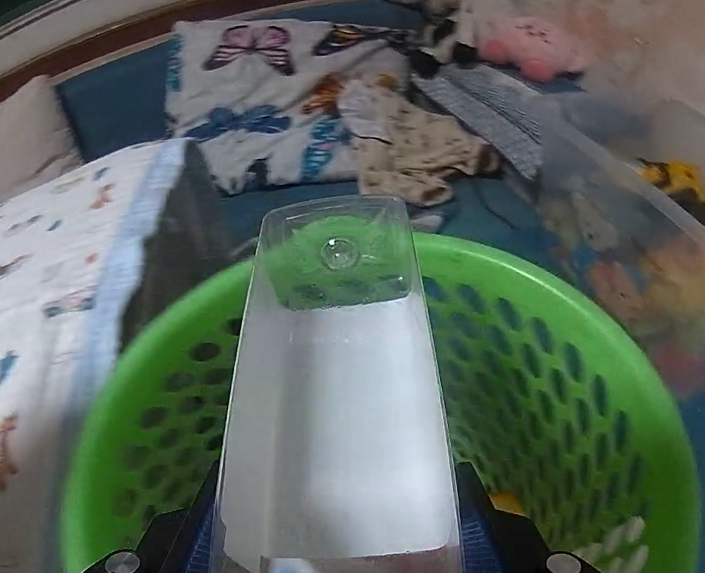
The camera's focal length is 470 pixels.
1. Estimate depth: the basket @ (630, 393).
19.4 centimeters
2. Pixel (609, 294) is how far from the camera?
56.9 centimeters
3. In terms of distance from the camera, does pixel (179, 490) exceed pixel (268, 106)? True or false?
false
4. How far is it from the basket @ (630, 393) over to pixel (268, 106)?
101.8 centimeters
